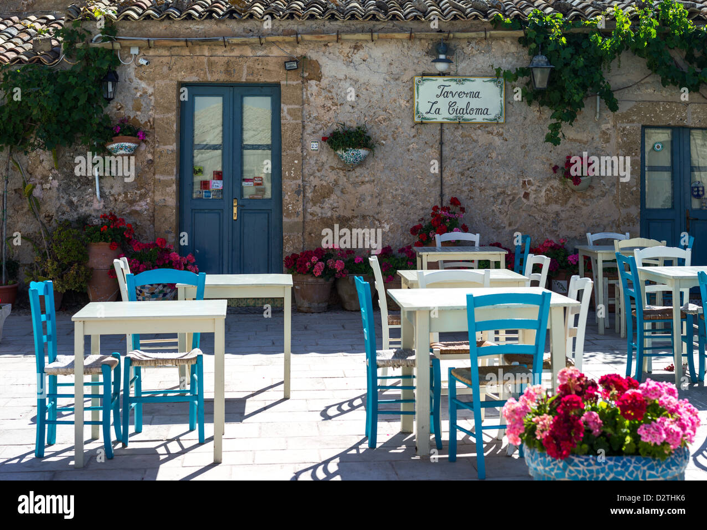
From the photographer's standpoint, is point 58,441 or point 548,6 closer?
point 58,441

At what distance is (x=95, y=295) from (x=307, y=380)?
3730mm

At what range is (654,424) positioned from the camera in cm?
217

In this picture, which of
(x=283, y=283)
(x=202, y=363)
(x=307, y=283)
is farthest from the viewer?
(x=307, y=283)

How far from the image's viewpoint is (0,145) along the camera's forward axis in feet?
26.7

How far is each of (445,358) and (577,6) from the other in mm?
6507

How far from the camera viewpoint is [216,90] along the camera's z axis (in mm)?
8496

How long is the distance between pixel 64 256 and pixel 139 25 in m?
2.74

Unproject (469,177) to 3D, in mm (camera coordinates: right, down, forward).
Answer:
(1369, -1035, 8636)

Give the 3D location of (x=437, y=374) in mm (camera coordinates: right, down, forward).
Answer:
(428, 559, 3739)

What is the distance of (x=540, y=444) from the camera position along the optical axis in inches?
88.6

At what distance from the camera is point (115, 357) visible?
12.6 ft

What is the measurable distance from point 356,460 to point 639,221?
6448 millimetres

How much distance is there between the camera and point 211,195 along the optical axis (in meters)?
8.52

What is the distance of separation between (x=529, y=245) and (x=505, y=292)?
522 centimetres

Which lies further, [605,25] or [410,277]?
[605,25]

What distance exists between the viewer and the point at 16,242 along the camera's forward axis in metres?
8.29

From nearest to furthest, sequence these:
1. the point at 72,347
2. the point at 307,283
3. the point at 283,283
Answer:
the point at 283,283 < the point at 72,347 < the point at 307,283

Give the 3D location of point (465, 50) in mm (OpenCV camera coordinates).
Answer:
(1316, -2514, 8589)

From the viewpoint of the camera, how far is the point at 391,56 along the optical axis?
852 cm

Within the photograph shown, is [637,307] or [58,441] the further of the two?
[637,307]

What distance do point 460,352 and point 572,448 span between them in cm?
190

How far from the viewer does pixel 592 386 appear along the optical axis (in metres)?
2.32
